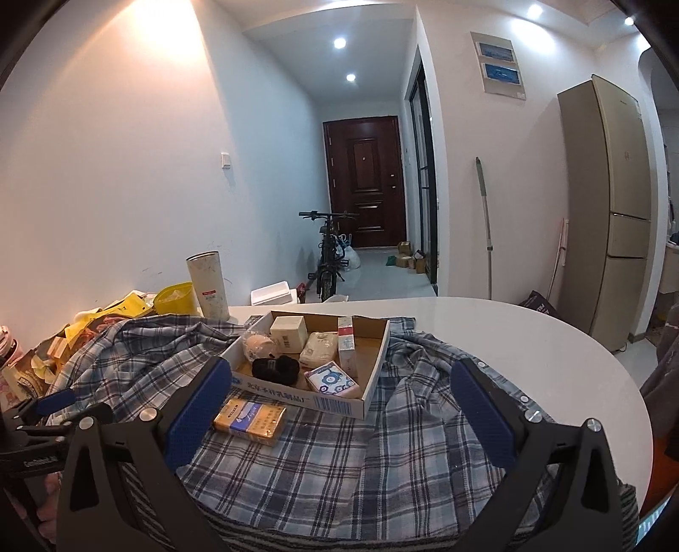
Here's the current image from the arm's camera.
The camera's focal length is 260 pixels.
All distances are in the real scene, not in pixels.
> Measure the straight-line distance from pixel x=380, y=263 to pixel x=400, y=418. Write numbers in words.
Three thousand three hundred eleven millimetres
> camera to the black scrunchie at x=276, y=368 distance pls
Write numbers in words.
Three hundred fifty millimetres
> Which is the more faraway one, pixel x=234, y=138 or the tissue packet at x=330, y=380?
Pixel x=234, y=138
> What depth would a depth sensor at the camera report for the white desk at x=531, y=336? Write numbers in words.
Four hundred six millimetres
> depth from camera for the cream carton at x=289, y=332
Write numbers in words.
Four hundred twenty-five millimetres
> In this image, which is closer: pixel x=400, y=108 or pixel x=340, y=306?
Pixel x=340, y=306
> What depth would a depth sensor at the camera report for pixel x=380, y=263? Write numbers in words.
Three thousand five hundred eleven millimetres
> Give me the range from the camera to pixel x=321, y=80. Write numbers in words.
Two thousand four hundred ninety-three millimetres
